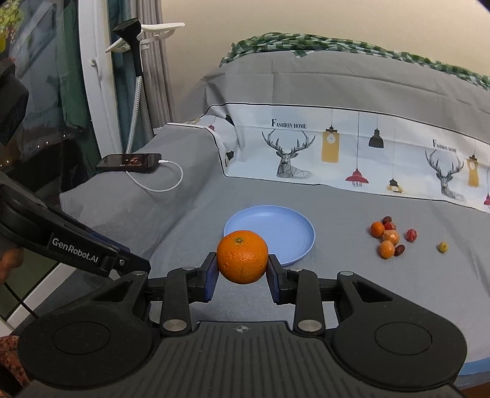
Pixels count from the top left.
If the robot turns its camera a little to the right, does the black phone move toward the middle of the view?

No.

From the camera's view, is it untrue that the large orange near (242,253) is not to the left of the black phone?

No.

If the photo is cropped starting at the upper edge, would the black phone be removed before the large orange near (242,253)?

Yes.

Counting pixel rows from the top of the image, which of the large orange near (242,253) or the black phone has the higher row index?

The large orange.

